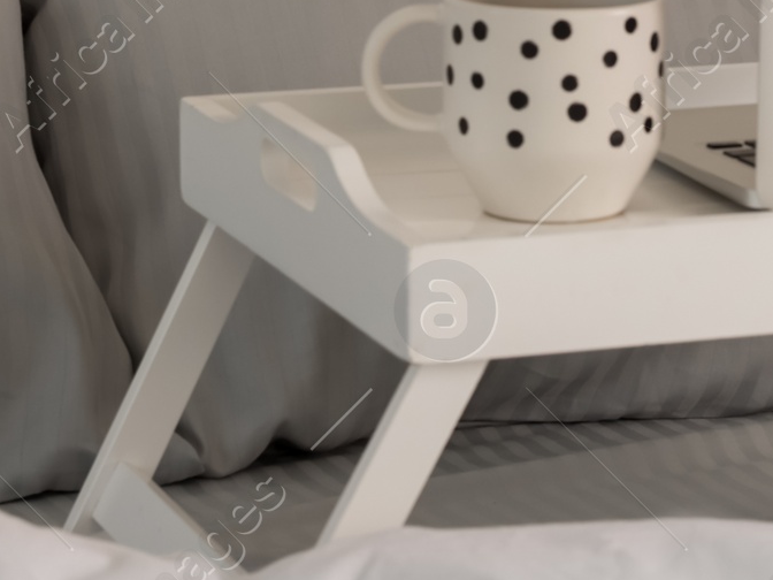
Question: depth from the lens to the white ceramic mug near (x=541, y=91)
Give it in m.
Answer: Around 1.57 metres

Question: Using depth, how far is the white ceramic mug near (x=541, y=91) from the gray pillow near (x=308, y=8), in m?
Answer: Around 0.29 metres

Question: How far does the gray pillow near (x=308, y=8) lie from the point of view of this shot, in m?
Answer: Around 1.83 metres

